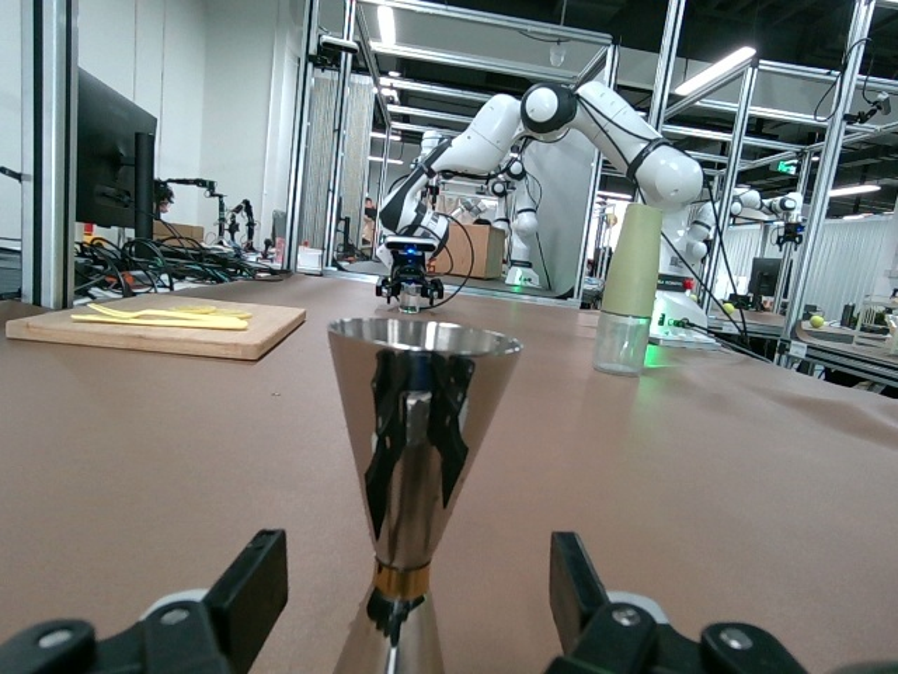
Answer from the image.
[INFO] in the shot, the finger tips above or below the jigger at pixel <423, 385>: below
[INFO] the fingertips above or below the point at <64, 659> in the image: above
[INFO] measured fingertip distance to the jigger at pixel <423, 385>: 7.3 cm
